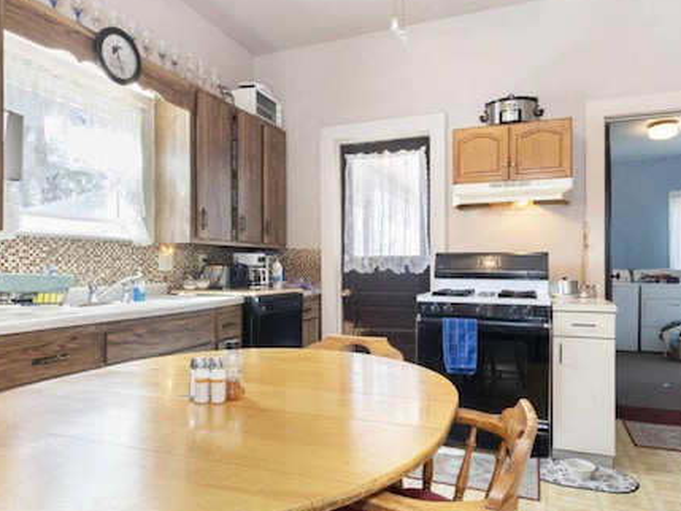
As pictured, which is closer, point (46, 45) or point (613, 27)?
point (46, 45)

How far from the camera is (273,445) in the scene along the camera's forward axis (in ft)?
2.96

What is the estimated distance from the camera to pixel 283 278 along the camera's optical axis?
4127 mm

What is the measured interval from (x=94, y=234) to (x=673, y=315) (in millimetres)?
6224

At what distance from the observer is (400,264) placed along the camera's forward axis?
12.4 feet

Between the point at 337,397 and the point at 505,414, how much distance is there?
16.5 inches

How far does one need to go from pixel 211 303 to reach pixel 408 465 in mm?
2171

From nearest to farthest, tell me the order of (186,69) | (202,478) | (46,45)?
(202,478), (46,45), (186,69)

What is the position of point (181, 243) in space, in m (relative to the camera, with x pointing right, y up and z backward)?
(-1.10, 0.08, -3.33)

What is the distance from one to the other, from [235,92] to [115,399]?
3059 millimetres

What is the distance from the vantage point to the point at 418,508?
31.5 inches

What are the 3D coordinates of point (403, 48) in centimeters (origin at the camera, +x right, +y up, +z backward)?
(52, 166, -377)

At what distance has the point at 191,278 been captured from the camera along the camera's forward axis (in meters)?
3.52

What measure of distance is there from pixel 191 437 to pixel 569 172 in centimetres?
278

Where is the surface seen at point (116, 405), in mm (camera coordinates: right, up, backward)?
(-538, -363, -1154)

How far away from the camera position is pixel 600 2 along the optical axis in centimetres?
322

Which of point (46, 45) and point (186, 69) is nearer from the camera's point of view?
point (46, 45)

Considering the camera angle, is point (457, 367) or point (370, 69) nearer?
point (457, 367)

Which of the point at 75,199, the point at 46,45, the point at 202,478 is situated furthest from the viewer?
the point at 75,199

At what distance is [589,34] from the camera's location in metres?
3.24

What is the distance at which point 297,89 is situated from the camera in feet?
13.7

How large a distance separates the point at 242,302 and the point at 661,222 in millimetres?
6259

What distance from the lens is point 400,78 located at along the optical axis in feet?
12.4
